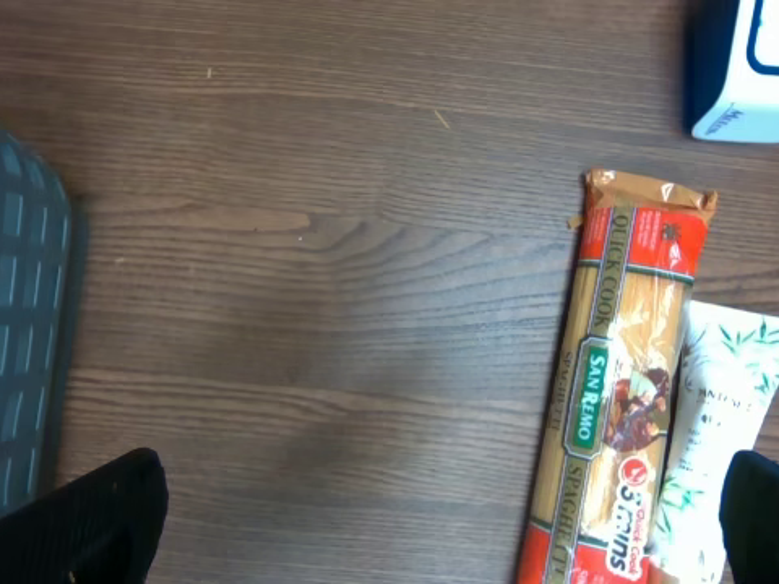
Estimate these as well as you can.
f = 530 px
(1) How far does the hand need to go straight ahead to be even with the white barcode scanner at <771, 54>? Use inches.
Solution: 12 in from the fingertips.
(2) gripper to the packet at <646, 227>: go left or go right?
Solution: Right.
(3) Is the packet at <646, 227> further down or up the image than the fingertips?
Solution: In the image, the packet at <646, 227> appears further up.
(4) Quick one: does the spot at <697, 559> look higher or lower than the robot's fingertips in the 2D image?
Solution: In the 2D image, the spot at <697, 559> appears lower than the robot's fingertips.
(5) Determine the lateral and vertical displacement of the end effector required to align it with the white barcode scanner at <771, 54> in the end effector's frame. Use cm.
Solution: You'd move 22 cm right and 6 cm up.
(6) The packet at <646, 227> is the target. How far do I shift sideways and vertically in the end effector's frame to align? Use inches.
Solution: Move the gripper 6 in right and 2 in down.
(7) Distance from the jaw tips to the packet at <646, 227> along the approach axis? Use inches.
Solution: It's 11 in.
